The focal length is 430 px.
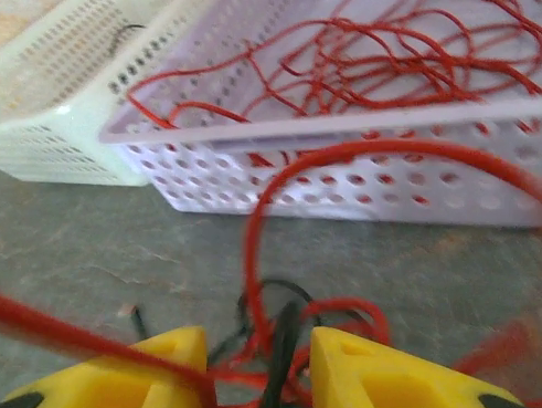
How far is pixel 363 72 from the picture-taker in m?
0.34

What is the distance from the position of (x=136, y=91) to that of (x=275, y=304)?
0.17 m

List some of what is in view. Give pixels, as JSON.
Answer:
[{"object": "black strand", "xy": [277, 366]}]

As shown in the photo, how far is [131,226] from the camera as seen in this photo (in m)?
0.33

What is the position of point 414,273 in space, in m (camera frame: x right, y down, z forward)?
(0.070, 0.034, 0.215)

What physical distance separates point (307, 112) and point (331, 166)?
0.427 feet

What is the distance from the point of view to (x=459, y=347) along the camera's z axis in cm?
18.5

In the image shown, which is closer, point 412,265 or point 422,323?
point 422,323

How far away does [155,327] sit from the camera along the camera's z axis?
9.97 inches

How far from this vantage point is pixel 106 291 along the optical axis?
290mm

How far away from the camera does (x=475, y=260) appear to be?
0.21 meters

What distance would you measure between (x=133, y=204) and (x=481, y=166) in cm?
26.2

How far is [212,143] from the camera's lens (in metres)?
0.23

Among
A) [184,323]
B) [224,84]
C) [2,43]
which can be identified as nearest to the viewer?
[184,323]

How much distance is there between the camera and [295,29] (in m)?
0.43

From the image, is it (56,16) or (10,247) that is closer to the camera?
(10,247)

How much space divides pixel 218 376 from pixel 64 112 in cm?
17.8

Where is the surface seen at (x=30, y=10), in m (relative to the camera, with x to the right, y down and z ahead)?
(-0.353, -0.283, 0.607)
